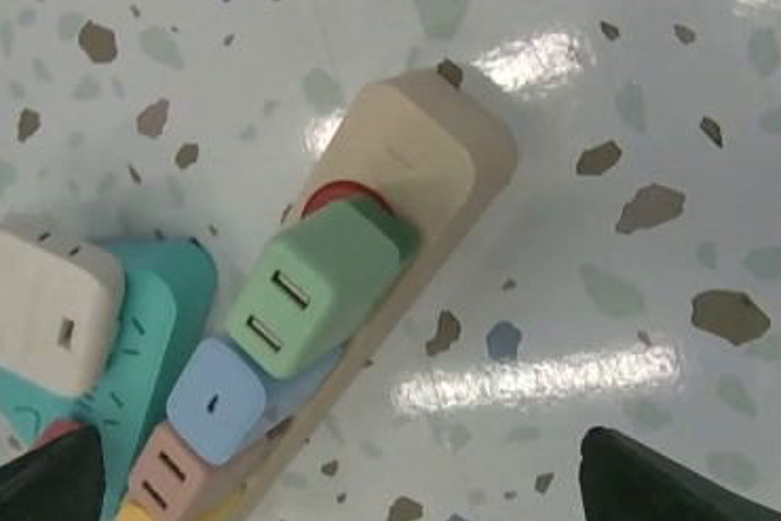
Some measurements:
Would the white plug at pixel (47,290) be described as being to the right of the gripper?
nope
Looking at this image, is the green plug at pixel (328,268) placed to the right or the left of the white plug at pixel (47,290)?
right
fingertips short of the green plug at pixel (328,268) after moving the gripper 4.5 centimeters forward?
yep
